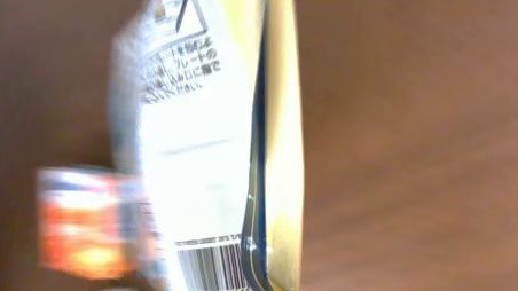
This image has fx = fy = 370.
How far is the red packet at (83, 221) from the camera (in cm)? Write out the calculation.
True size ≈ 7.9 cm
Edges: (80, 169), (87, 277)
Size in the image = sqrt((87 - 80)^2 + (277 - 169)^2) = 108 px
Distance = focal length * true size / size in the image = 370 * 7.9 / 108 = 27.1 cm
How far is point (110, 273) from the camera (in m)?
0.273
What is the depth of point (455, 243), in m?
0.191
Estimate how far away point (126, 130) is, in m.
0.269
